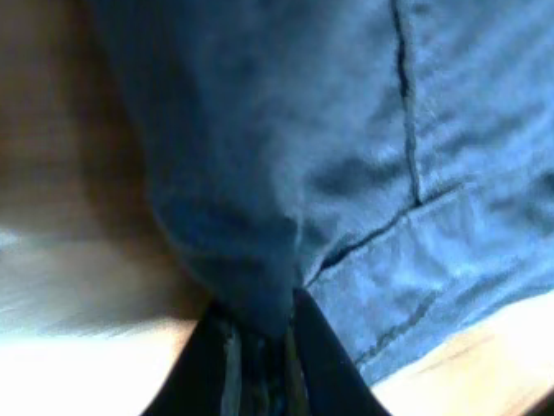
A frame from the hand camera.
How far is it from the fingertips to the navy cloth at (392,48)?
5.7 cm.

